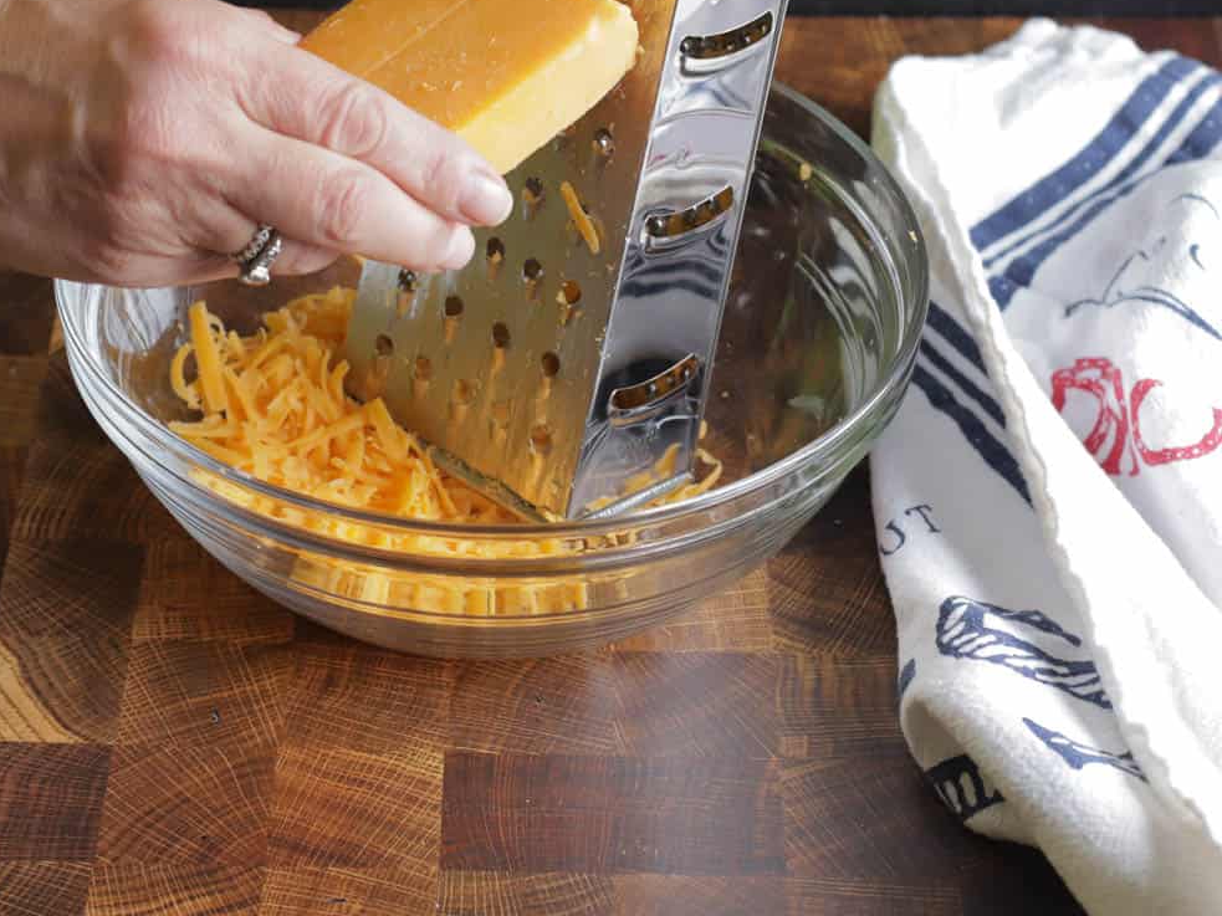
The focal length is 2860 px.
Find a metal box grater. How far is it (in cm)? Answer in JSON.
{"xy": [634, 168], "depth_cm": 79.3}
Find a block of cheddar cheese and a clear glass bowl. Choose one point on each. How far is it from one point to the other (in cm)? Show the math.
Block of cheddar cheese: at (484, 42), depth ≈ 76.2 cm
Clear glass bowl: at (571, 576), depth ≈ 77.5 cm
Offset across the image ≈ 14.6 cm
Depth offset = 77.5 - 76.2 = 1.3 cm
Straight-line distance = sqrt(offset across the image^2 + depth offset^2) = sqrt(14.6^2 + 1.3^2) = 14.7 cm
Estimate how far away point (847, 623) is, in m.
0.850
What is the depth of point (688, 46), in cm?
78.0
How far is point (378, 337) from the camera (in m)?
0.872
